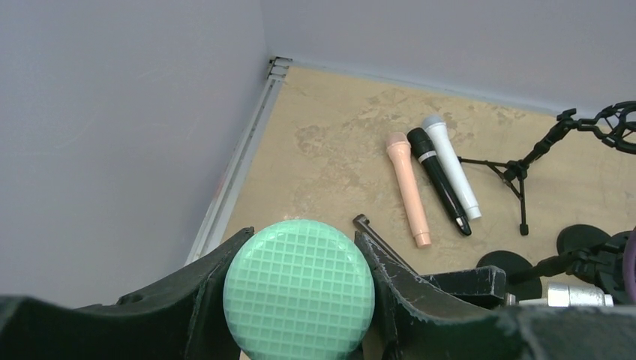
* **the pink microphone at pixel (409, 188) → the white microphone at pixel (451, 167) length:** 0.101 metres
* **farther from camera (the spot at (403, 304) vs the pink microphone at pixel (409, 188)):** the pink microphone at pixel (409, 188)
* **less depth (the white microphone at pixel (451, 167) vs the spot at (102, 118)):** the spot at (102, 118)
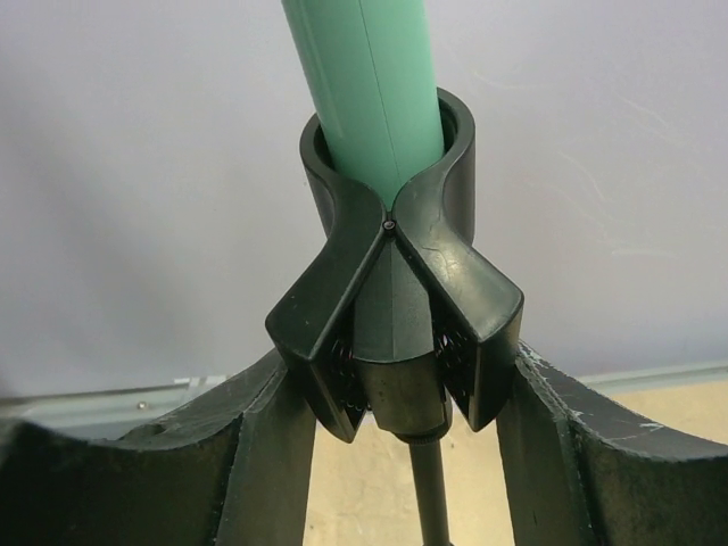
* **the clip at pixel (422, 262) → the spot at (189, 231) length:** 0.398 metres
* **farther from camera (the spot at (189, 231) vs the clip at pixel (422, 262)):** the spot at (189, 231)
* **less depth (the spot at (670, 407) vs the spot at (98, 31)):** the spot at (98, 31)
